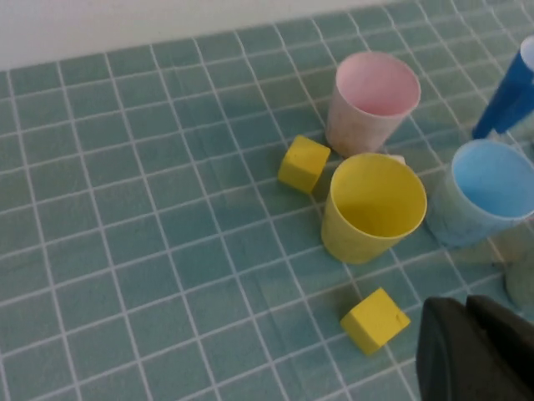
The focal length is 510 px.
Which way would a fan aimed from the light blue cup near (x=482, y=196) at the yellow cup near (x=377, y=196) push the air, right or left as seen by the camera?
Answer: left
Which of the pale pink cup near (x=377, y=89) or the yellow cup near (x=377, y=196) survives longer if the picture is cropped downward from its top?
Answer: the yellow cup
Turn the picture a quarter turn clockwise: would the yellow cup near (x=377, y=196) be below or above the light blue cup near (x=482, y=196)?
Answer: above
